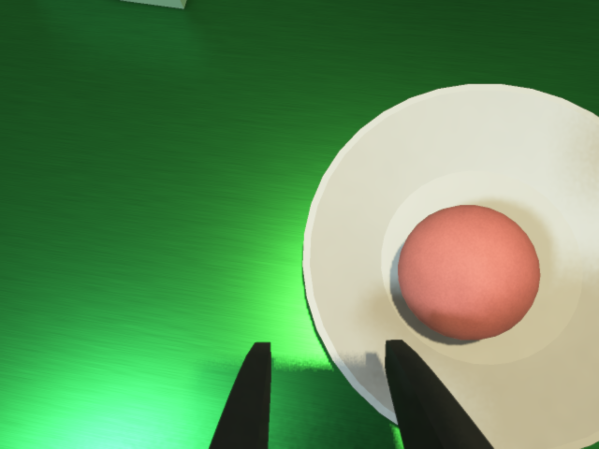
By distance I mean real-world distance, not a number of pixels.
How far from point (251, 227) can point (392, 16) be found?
0.136 meters

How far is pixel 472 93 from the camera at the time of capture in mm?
234

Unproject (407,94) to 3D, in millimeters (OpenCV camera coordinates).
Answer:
(55, -67, 262)

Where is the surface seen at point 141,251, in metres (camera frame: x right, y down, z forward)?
(-0.078, 0.013, 0.254)

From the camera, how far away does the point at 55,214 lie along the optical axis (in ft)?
0.861

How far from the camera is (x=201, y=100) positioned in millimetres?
271

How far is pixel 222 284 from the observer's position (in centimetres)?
24.6

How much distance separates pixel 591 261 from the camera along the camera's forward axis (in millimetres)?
228

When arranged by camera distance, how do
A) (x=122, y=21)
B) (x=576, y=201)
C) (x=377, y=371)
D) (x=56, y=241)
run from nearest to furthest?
1. (x=377, y=371)
2. (x=576, y=201)
3. (x=56, y=241)
4. (x=122, y=21)

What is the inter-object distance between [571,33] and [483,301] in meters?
0.166

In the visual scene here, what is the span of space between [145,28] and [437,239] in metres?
0.202

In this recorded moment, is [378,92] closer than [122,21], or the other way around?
[378,92]

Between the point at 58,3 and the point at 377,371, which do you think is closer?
the point at 377,371

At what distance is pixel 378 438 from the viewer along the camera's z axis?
224 mm

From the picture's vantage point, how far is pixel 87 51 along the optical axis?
0.284m

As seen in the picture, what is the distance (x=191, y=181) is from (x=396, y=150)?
10.3cm

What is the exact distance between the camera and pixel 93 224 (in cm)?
25.9
